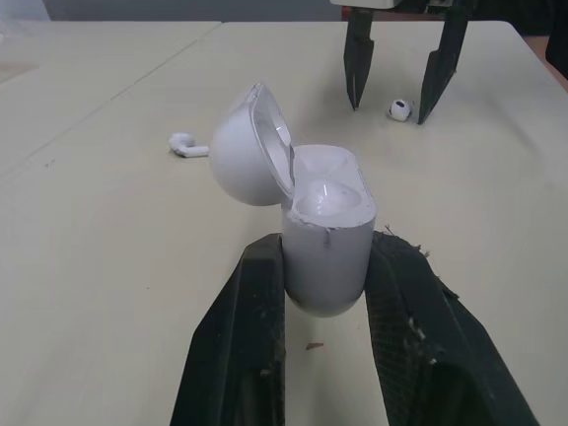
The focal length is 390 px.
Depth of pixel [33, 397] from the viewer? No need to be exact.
approx. 14 cm
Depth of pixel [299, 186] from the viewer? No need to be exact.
approx. 8 cm
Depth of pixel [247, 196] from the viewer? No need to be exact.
approx. 9 cm
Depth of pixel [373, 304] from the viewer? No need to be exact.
approx. 8 cm
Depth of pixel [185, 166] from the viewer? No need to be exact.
approx. 26 cm
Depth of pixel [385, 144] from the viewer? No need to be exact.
approx. 27 cm
